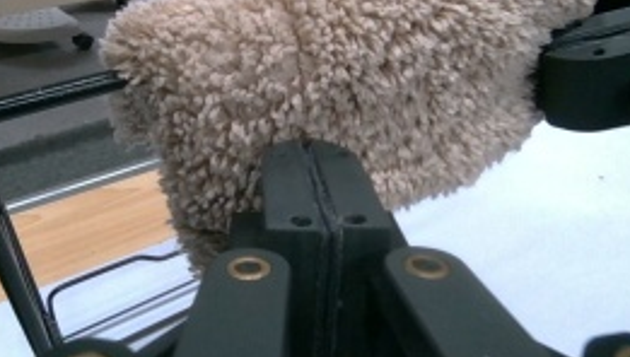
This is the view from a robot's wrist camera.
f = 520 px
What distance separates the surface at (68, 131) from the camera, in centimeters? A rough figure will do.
134 centimeters

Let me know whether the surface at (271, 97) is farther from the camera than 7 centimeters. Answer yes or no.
Yes

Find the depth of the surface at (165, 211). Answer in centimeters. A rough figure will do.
44 centimeters

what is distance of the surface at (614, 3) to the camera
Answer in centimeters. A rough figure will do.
137 centimeters

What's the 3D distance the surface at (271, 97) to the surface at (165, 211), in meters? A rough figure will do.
0.35 meters

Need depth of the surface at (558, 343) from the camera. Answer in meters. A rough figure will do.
0.39 meters

